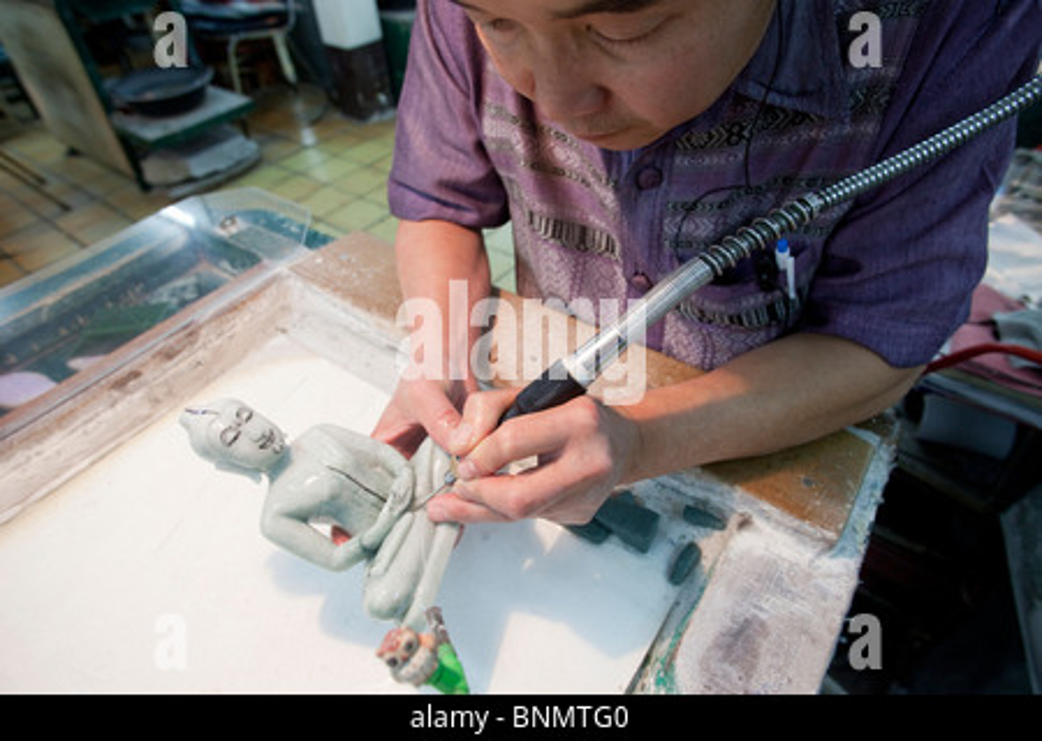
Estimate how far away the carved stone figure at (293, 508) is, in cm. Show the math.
Edge pixels: (203, 405), (467, 693)
True span ≈ 24.9 cm
Span in the image = √((467 − 203)² + (693 − 405)²) = 391 px
Focal length ≈ 630 px
Distance = focal length × true span / span in the image = 630 × 24.9 / 391 = 40.1 cm
